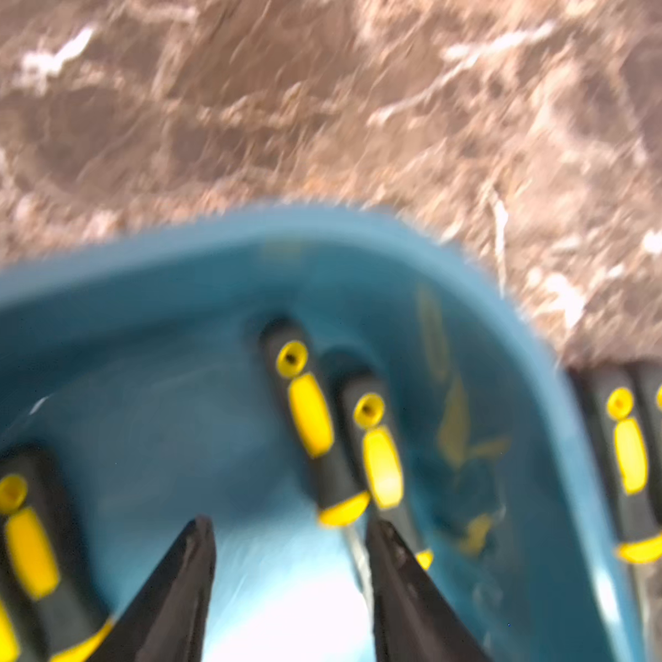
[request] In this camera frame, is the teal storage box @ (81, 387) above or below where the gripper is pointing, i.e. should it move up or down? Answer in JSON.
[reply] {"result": "up"}
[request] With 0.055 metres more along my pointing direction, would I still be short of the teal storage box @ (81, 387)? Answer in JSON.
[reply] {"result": false}
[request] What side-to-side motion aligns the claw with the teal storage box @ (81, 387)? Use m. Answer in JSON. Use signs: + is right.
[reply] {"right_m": -0.066}
